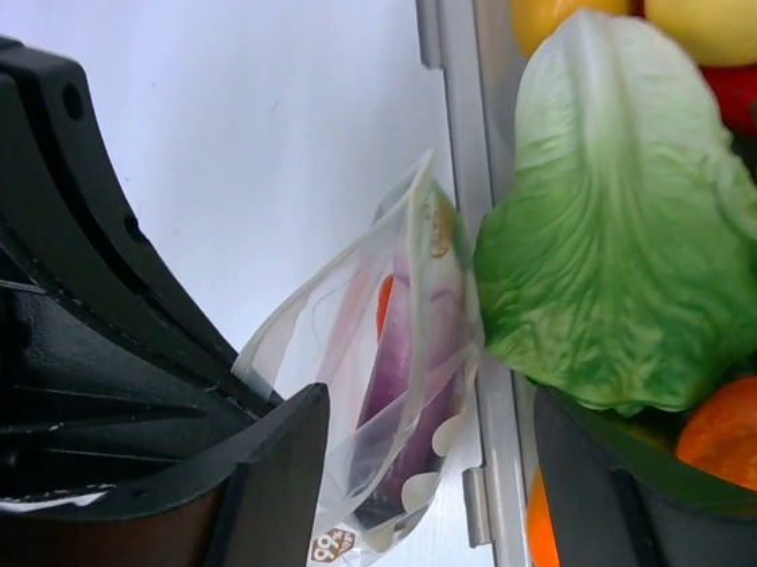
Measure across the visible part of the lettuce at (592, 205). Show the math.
Physical span ~ 15.8 cm
Endpoints: (526, 69), (689, 405)
Span in pixels = sqrt((689 - 526)**2 + (405 - 69)**2) = 373 px
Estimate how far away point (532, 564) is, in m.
0.232
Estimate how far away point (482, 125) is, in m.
0.236
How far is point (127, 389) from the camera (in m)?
0.134
